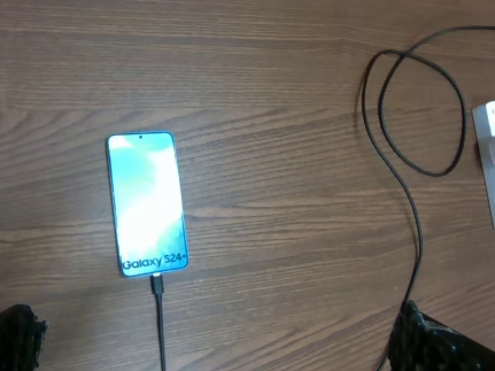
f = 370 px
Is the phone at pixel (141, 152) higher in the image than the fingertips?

yes

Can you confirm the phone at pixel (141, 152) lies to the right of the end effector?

no

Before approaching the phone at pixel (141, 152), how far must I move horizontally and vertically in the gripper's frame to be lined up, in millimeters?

88 mm to the left, then 68 mm down

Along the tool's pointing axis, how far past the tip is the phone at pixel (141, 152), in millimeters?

323 mm

